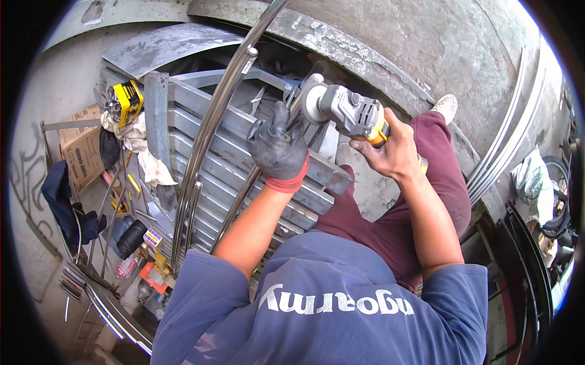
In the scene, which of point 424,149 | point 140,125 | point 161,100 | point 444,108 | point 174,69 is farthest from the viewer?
point 174,69

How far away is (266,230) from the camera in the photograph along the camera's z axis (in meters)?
0.373

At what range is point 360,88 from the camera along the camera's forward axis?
39.19 inches

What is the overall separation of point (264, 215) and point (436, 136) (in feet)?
2.111

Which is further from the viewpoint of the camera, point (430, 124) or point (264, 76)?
point (264, 76)

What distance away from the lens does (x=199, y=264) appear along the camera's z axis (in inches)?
10.86

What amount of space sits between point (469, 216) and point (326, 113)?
42.9 centimetres

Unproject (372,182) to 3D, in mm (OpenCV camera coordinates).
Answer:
(568, -32, 1340)

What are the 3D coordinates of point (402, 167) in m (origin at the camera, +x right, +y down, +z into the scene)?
(0.186, -0.034, 0.294)

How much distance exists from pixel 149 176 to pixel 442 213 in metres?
0.712

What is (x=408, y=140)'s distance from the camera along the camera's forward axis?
0.266 meters

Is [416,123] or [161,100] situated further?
[416,123]

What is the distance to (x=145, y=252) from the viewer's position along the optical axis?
1.125 m

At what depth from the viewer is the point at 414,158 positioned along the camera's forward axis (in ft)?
0.964

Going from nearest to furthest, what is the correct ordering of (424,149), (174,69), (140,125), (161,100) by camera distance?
(161,100)
(140,125)
(424,149)
(174,69)

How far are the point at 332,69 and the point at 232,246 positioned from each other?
37.09 inches

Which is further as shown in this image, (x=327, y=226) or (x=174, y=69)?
(x=174, y=69)

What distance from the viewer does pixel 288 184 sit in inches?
14.50

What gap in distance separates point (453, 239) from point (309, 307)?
31.2 cm

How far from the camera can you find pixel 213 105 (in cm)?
34.0

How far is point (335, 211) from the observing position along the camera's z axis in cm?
63.1

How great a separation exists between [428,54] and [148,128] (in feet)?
3.792

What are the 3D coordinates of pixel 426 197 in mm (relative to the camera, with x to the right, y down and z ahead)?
(245, 21, 293)
